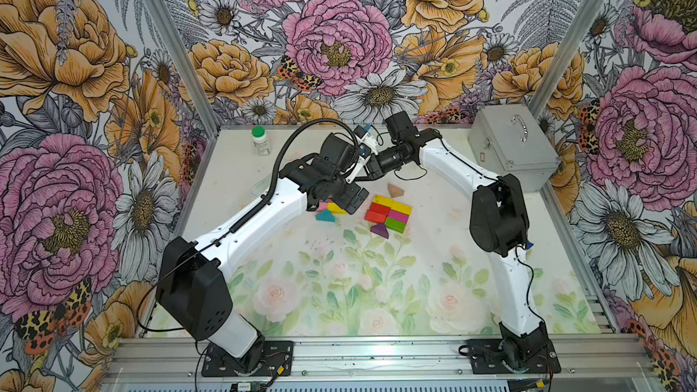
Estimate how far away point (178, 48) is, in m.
0.994
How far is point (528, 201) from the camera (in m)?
1.038
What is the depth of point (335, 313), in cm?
82.2
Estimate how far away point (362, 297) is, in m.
0.848
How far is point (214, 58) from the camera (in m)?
1.053
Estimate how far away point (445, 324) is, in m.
0.808
